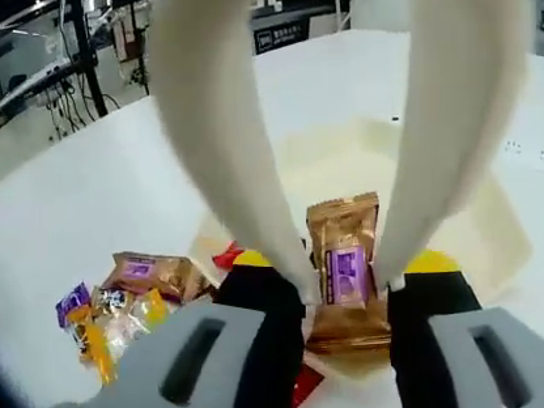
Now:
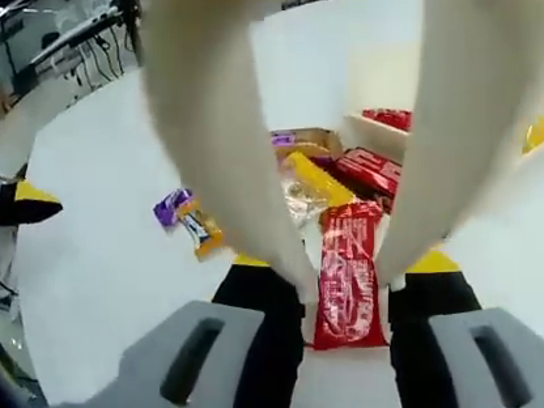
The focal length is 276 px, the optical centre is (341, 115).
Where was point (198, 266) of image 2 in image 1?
[84, 367]
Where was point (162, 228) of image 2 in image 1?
[63, 324]
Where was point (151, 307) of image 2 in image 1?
out of view
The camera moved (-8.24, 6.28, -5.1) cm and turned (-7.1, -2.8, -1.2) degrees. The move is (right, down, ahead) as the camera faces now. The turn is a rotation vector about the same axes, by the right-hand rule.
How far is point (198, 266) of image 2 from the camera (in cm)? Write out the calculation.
In image 1: (84, 367)
Lens distortion: too large to triangulate
Depth ≈ 12.9 cm
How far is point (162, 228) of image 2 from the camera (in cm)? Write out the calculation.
In image 1: (63, 324)
Lens distortion: too large to triangulate
Depth ≈ 14.9 cm
